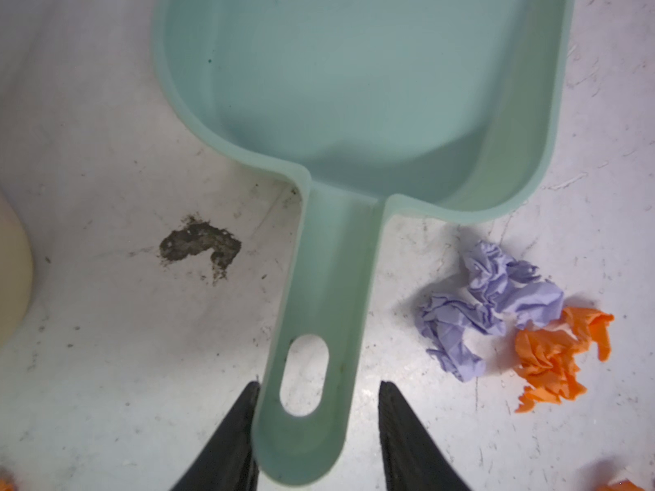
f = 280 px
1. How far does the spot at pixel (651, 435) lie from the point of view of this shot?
5.9 in
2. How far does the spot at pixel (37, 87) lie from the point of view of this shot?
4.1 in
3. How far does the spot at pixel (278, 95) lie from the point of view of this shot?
4.5 in
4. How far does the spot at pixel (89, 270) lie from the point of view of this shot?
4.4 in
